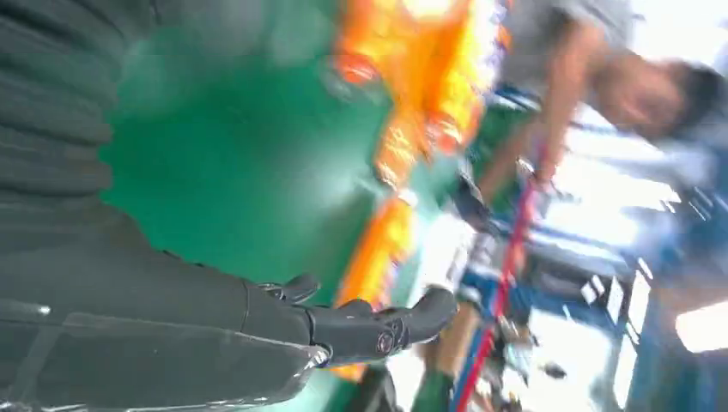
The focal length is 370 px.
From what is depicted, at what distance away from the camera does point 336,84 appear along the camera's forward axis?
42.7cm

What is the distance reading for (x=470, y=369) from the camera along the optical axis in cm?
223.8

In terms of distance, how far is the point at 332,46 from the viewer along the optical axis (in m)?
0.40
